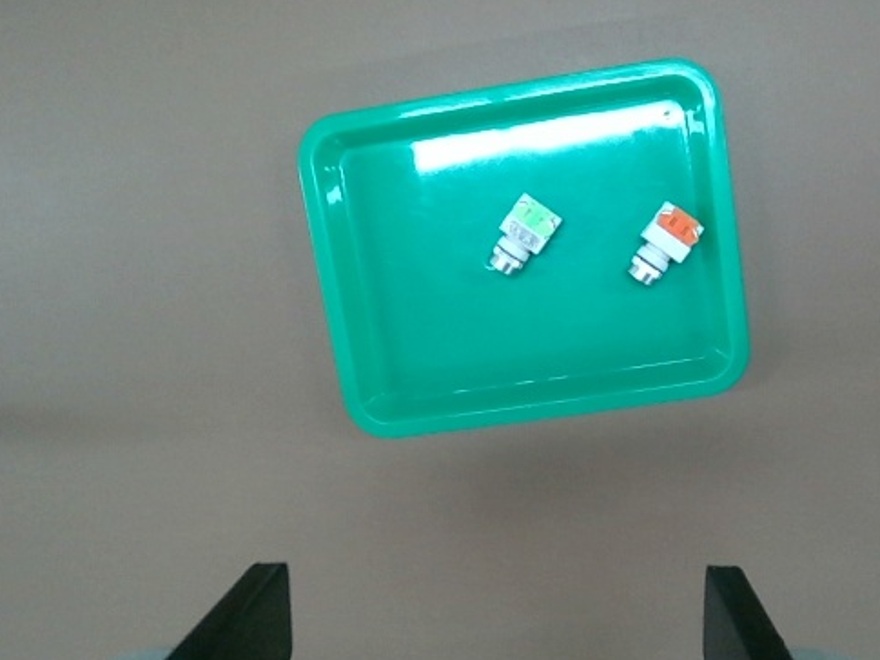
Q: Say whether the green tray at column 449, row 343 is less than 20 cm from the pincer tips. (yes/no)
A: no
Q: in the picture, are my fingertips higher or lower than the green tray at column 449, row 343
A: lower
